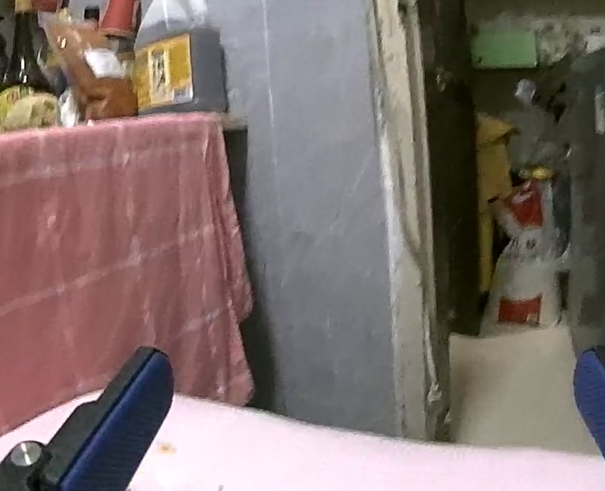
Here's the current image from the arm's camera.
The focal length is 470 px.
Operator: Give me the range from the camera to the red-and-white sack seen at column 529, row 278.
(A) 304.1 cm
(B) 139.4 cm
Robot: (B)
Operator: The surface at column 170, row 461 or the surface at column 114, row 34: which one is nearer the camera?
(A) the surface at column 114, row 34
(B) the surface at column 170, row 461
Robot: (B)
Operator: Could you work out the distance between the red-and-white sack seen at column 529, row 278 and the surface at column 114, row 34?
(A) 69.1 cm
(B) 135.7 cm
(C) 266.3 cm
(D) 35.2 cm
Robot: (B)
Operator: Give the depth of the surface at column 447, row 172 relative to the camera.
(A) 134.0 cm
(B) 225.8 cm
Robot: (A)
Operator: Give me the range from the camera to the surface at column 58, row 421.
(A) 17.9 cm
(B) 35.0 cm
Robot: (B)
Operator: How far does the surface at column 227, row 219 lie from the point of view of this shot?
(A) 18.7 cm
(B) 10.2 cm
(C) 34.5 cm
(D) 63.5 cm
Robot: (D)
Operator: Need depth of the surface at column 206, row 82 from the camera.
(A) 63.7 cm
(B) 34.4 cm
(C) 118.2 cm
Robot: (A)
